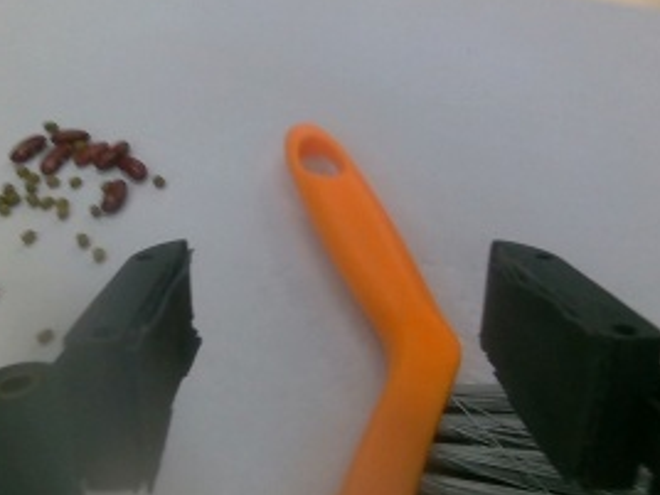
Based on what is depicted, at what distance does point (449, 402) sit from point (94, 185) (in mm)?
151

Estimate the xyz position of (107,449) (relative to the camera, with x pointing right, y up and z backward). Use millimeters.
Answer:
(-29, -26, -68)

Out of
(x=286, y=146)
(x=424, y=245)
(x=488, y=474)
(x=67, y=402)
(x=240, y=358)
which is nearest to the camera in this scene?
(x=67, y=402)

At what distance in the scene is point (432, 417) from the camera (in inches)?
5.70

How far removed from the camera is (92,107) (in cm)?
23.5

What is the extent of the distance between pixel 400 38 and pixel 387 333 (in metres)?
0.177

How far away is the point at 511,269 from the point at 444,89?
7.16 inches

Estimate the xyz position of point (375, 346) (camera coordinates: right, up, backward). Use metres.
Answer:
(0.014, -0.030, -0.165)

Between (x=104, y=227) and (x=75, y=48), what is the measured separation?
0.133 m

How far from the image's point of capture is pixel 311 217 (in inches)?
7.67

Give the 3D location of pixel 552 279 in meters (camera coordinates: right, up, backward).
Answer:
(0.033, -0.005, -0.082)

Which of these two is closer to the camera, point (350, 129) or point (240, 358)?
point (240, 358)

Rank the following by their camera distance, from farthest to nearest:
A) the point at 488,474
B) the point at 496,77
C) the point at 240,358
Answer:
1. the point at 496,77
2. the point at 240,358
3. the point at 488,474

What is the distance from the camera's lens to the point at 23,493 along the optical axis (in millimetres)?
49

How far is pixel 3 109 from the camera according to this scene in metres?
0.233

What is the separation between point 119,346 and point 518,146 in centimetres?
19.8

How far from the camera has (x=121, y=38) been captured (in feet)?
0.895

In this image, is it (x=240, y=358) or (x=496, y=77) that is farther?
(x=496, y=77)

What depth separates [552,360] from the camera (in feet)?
0.249

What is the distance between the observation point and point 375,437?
14.2 cm

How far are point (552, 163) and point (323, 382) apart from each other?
0.436ft

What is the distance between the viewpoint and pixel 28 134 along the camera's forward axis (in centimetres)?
22.3
